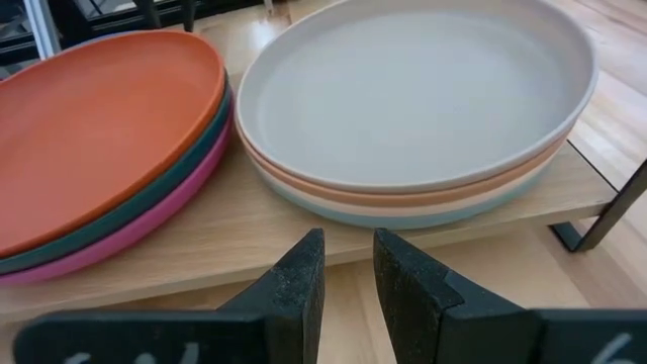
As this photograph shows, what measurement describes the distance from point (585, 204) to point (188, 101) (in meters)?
0.24

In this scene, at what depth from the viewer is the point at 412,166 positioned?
17.4 centimetres

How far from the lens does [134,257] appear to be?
0.18 meters

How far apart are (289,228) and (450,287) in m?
0.12

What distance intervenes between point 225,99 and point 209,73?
3.1 centimetres

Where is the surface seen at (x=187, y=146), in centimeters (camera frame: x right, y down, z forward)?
(-7.2, -2.0, 17.4)

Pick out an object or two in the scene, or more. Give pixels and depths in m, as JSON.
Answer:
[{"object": "shelf", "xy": [253, 253], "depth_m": 0.169}, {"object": "teal plate", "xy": [180, 171], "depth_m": 0.172}, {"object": "light blue plate", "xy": [425, 219], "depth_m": 0.147}, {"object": "tan plate", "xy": [404, 197], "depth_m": 0.136}, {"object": "magenta plate", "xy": [177, 207], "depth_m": 0.179}]

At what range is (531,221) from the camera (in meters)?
0.16

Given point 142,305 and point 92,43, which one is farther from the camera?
point 92,43

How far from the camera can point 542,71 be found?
0.17 m

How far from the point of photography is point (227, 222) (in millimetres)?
183

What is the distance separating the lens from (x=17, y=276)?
15.6cm

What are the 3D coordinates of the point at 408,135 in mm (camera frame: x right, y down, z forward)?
(49, -27, 188)

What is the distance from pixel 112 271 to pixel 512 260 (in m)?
0.22

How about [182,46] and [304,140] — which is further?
[182,46]

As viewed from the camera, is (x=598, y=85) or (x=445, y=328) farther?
(x=598, y=85)

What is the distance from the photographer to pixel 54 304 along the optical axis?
0.17 m

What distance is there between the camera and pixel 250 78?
204mm
